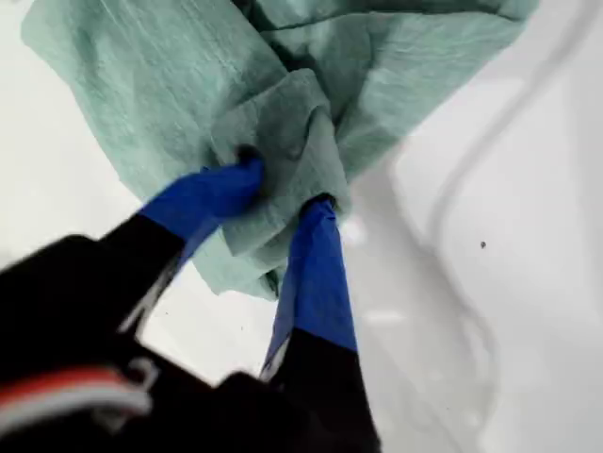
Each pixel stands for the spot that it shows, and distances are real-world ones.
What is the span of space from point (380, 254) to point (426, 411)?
103 mm

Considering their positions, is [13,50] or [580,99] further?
[13,50]

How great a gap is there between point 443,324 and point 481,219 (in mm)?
62

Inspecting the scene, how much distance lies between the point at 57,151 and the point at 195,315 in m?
0.130

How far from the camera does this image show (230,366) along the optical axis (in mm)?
310

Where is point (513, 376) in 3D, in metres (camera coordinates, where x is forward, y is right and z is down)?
(0.232, 0.106, 0.074)

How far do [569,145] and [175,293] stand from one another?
0.230m

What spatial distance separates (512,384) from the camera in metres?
0.234

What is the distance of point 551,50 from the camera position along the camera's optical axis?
0.525ft

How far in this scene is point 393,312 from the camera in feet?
0.788

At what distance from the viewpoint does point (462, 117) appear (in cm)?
18.2

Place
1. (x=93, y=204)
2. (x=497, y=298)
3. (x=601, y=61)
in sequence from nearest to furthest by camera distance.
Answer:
1. (x=601, y=61)
2. (x=497, y=298)
3. (x=93, y=204)

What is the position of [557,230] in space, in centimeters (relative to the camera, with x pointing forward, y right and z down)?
(18.9, 10.5, 0.2)

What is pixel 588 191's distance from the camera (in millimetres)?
177

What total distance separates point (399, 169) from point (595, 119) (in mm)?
72

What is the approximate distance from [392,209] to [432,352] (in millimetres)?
84

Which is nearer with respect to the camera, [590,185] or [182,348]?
[590,185]

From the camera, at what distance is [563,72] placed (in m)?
0.162

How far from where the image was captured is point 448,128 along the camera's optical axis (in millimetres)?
186

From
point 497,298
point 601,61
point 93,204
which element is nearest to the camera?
point 601,61

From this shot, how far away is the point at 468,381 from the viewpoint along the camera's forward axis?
0.243 m

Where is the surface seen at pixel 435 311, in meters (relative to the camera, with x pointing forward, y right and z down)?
(0.230, 0.068, 0.042)
